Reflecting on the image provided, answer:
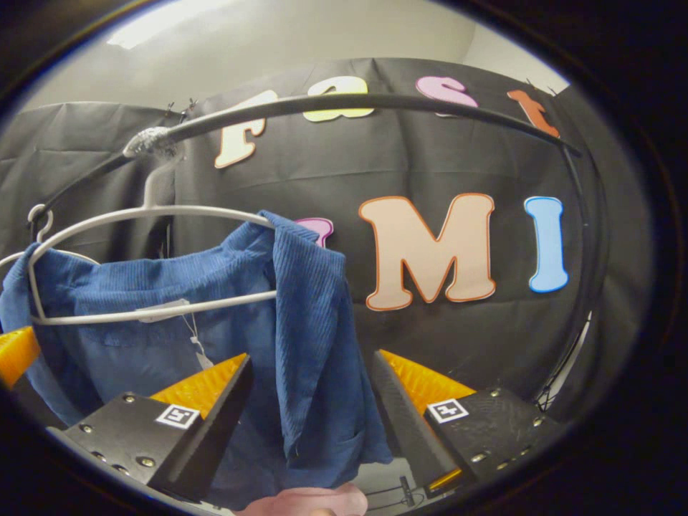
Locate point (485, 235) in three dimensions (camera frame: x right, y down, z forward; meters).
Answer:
(0.366, -0.066, 0.504)

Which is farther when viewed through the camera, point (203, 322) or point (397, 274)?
point (397, 274)

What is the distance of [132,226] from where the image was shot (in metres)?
0.52

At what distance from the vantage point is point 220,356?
190mm

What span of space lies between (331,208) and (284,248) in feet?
1.35

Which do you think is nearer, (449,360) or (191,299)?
(191,299)

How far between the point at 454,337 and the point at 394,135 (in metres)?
0.64

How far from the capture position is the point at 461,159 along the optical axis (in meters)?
0.51

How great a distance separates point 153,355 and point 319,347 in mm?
172

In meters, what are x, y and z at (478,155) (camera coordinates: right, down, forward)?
(0.390, -0.322, 0.499)

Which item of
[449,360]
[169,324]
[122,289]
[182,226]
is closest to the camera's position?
[122,289]

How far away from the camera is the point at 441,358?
0.54 metres

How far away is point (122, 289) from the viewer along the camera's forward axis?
0.13 metres

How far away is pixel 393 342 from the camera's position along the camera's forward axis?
566mm

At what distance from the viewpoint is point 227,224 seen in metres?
0.65

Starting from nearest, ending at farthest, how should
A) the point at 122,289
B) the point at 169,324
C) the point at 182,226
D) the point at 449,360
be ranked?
the point at 122,289 < the point at 169,324 < the point at 449,360 < the point at 182,226

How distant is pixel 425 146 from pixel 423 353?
0.63 metres

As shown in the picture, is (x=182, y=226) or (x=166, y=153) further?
(x=182, y=226)

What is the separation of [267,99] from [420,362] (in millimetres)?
1095

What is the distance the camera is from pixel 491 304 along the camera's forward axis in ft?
1.67

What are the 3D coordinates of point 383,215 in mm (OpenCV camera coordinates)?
(98, -118, 551)

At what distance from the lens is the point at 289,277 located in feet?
0.65

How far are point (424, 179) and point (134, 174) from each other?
0.93m
